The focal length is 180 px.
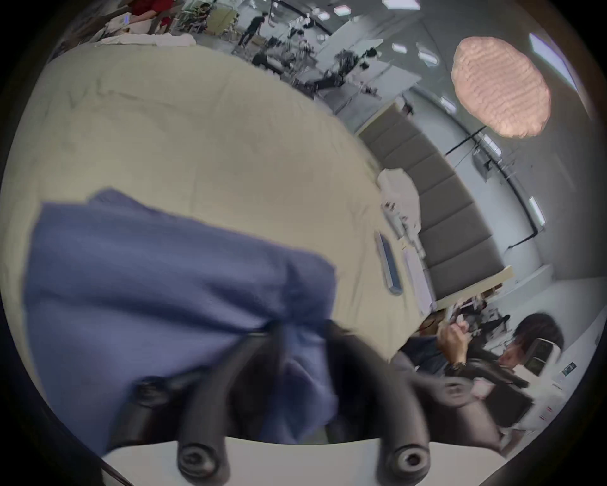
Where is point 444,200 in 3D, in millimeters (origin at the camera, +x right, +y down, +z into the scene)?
(637, -197, 639)

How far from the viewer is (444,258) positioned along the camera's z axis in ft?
2.029

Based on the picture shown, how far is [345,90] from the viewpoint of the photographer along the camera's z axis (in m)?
2.745

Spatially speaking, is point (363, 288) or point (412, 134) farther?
point (412, 134)

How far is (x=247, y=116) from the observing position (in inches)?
10.24

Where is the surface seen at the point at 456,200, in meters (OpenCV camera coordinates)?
(0.682, -0.192, 0.596)

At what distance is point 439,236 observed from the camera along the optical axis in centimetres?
64.9

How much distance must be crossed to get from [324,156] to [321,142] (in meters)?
0.081

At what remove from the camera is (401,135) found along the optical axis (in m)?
0.803

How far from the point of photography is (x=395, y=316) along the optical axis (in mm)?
297

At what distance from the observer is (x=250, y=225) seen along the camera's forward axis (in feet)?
0.561

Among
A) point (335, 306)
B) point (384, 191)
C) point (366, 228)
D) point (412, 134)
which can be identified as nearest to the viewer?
point (335, 306)

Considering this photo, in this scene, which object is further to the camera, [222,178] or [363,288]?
[363,288]

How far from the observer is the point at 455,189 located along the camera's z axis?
0.598 metres

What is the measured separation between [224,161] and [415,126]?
1.073 meters

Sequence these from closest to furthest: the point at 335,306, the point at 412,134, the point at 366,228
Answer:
the point at 335,306, the point at 366,228, the point at 412,134

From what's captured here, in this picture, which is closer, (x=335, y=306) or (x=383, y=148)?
(x=335, y=306)

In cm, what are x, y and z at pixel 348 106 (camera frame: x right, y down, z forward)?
(82.0, -252.1, 261.1)

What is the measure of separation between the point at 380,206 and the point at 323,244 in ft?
1.310

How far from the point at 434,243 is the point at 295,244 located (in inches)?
29.42

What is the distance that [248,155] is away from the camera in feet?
0.704

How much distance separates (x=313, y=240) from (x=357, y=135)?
115.3cm

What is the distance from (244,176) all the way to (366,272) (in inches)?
9.37
